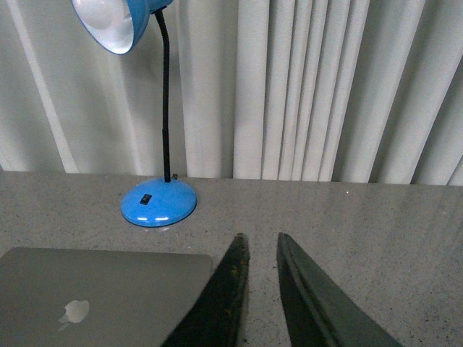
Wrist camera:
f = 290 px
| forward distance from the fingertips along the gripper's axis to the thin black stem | 401 mm. |
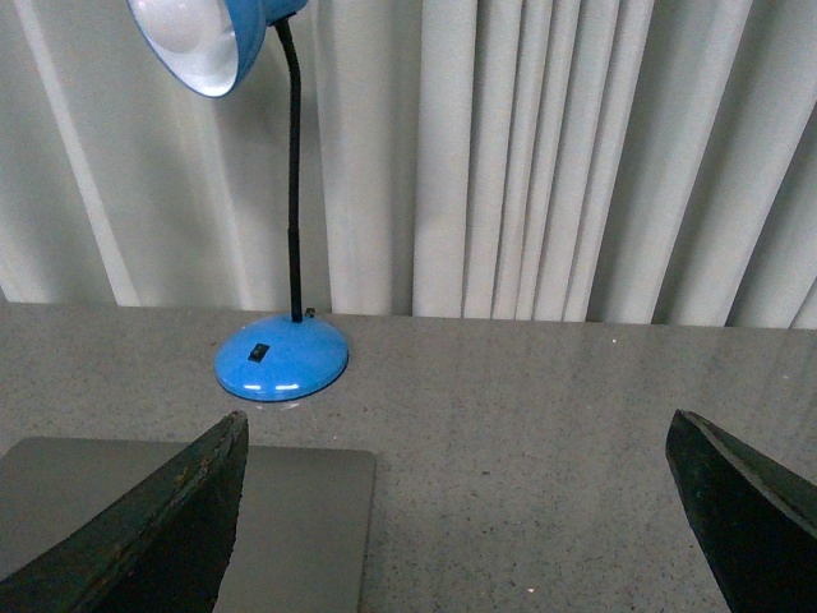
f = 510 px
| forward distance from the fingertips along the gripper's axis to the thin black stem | 403 mm. |
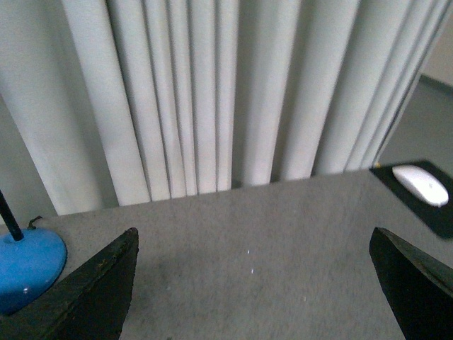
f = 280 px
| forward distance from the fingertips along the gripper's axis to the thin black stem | 220 mm. |
